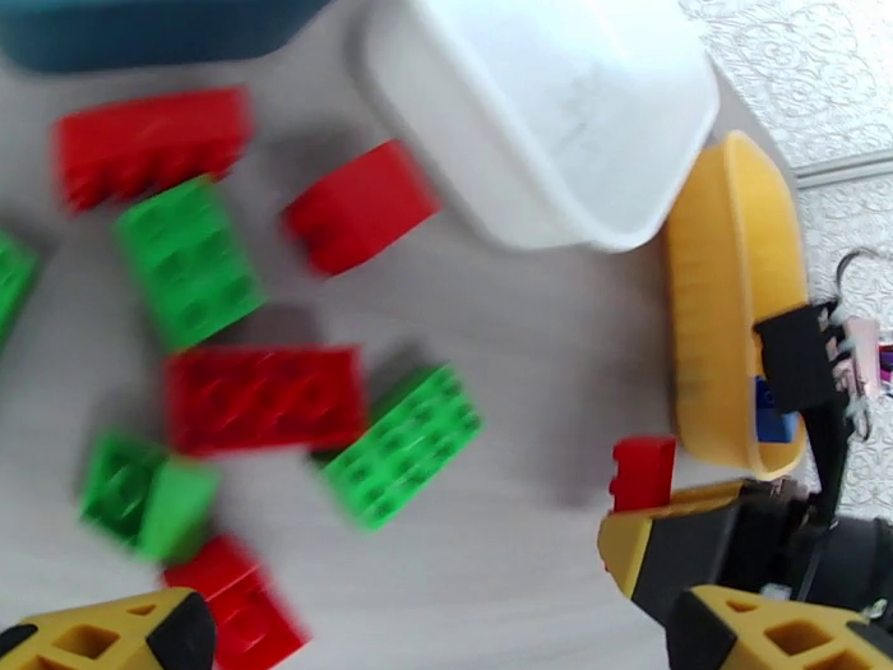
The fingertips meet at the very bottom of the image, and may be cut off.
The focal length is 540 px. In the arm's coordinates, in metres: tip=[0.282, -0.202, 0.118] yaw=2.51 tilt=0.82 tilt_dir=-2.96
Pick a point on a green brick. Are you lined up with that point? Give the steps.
Green brick: pixel (199, 283)
Where the gripper would land if it went straight down: (245, 532)
Gap right in the image ≈ -0.022 m
Gap up in the image ≈ 0.081 m
Image right, in the arm's axes = (cos(yaw), sin(yaw)) = (cos(2.51), sin(2.51)) = (-0.807, 0.590)
Image up, in the arm's axes = (-sin(yaw), cos(yaw)) = (-0.590, -0.807)
Move = gap right × image right + gap up × image up = -0.022 × (-0.807, 0.590) + 0.081 × (-0.590, -0.807) = (-0.030, -0.078) m
New position = tip + move = (0.282, -0.202) + (-0.030, -0.078) = (0.252, -0.280) m
Distance to move = √((-0.030)² + (-0.078)²) = 0.084 m
Lined up (within 0.02 m)? 0.084 ≥ 0.02, so no
